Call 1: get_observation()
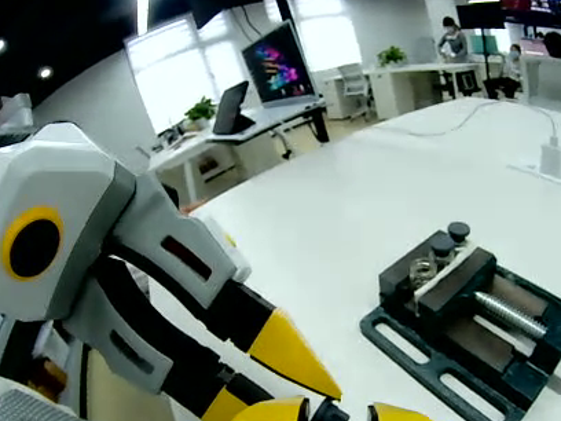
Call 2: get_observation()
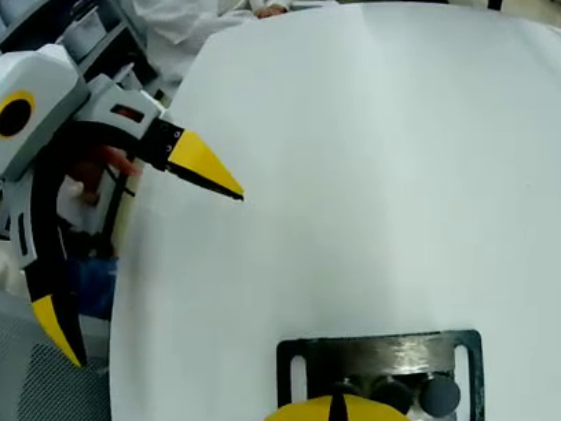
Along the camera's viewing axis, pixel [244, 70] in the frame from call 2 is 36.3 cm out.
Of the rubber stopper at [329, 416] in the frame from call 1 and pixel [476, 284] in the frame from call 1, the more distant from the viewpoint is pixel [476, 284] in the frame from call 1.
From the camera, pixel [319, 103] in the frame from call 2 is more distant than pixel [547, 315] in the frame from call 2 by 15.4 cm.
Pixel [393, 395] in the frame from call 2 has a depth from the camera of 10.1 cm.
